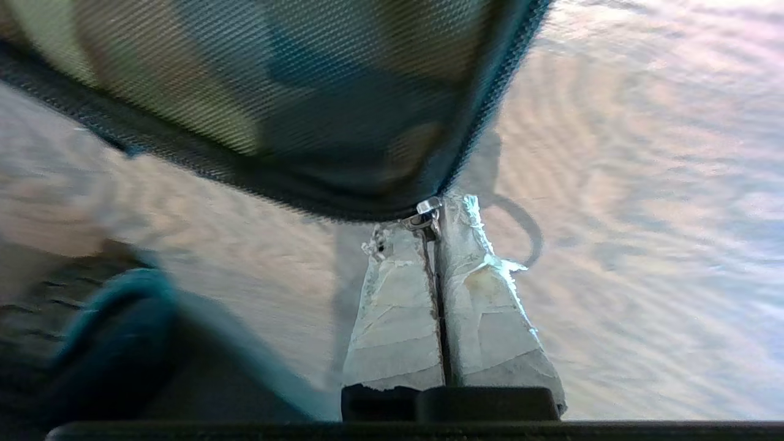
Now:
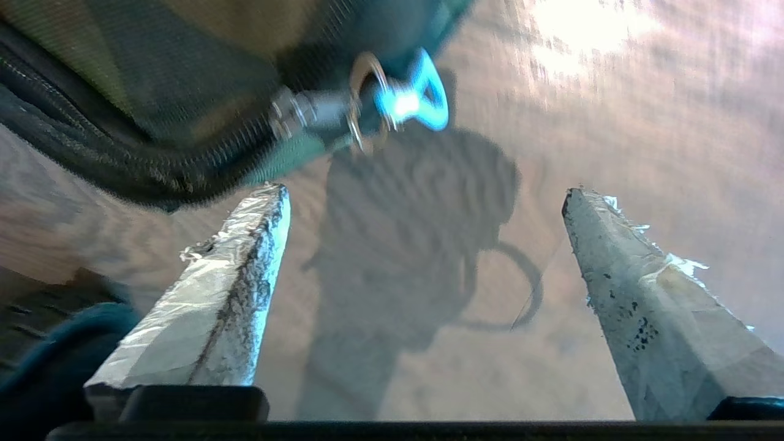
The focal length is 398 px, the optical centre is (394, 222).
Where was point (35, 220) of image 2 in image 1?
[50, 196]
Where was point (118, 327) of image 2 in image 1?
[155, 291]
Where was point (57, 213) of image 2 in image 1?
[69, 186]
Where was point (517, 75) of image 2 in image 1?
out of view
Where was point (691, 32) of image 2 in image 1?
out of view
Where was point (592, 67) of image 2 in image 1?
out of view
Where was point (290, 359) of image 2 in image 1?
[326, 303]
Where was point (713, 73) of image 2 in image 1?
out of view
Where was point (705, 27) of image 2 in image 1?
out of view
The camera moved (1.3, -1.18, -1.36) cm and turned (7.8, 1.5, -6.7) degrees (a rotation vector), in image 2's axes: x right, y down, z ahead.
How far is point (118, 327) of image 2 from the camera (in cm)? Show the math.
Same point in image 1: (155, 291)
Lens distortion: small
Without the rotation = (155, 291) rotated by (-7.8, -1.5, 6.7) degrees = (123, 319)
Disparity in y = 319 − 327 = -8 px, too small to triangulate
Depth ≈ 36.9 cm
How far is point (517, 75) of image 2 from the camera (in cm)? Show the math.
Same point in image 1: out of view, so can't triangulate
Depth ≈ 23.4 cm
